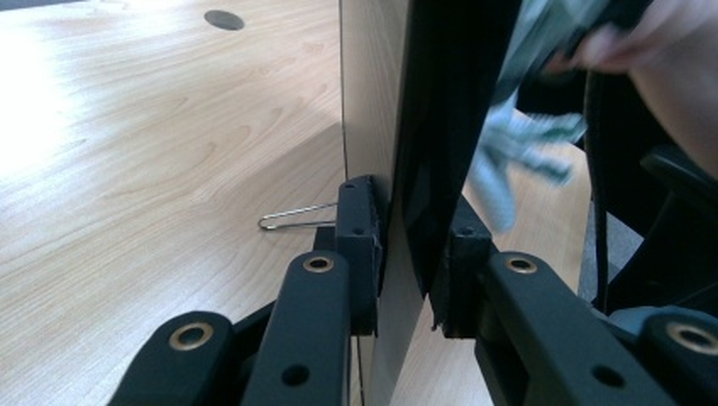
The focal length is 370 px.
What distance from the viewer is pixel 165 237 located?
256 millimetres

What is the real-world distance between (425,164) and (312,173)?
283 mm

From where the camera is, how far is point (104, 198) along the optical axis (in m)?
0.260

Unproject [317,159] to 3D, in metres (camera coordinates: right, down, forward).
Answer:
(-0.040, -0.042, 0.358)

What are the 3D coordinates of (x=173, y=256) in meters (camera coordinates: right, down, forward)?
(-0.127, 0.036, 0.250)

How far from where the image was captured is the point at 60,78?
0.319m

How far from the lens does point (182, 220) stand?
0.884 ft

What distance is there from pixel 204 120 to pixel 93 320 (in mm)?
196

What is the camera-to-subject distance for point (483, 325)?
0.252 ft

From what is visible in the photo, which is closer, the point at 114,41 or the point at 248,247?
the point at 248,247

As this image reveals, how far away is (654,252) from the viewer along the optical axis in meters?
0.403

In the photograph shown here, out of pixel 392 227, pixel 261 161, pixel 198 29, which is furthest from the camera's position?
pixel 198 29

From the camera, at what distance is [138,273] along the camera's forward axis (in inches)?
9.26

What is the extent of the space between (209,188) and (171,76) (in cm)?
15.2

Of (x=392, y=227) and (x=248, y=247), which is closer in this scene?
(x=392, y=227)

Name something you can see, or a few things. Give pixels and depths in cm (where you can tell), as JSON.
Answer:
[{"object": "thin panel", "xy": [441, 110], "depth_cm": 5.9}, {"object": "thin wire clip", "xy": [292, 222]}]

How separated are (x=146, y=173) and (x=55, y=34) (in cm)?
20.1

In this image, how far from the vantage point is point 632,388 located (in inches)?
1.80
